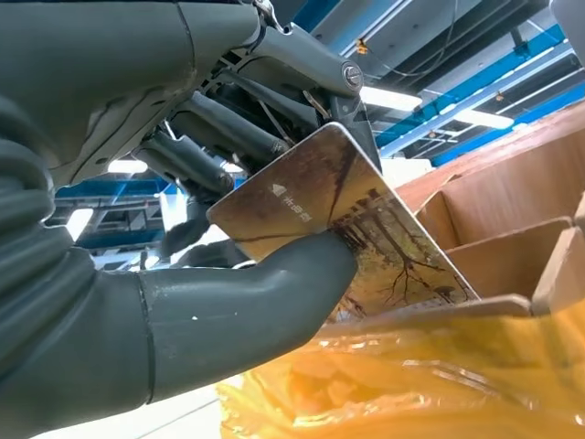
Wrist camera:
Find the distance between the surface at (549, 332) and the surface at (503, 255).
1.7 in
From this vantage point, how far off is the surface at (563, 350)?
3.1 in
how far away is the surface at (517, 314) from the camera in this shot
3.3 in
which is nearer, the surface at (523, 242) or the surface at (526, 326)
the surface at (526, 326)
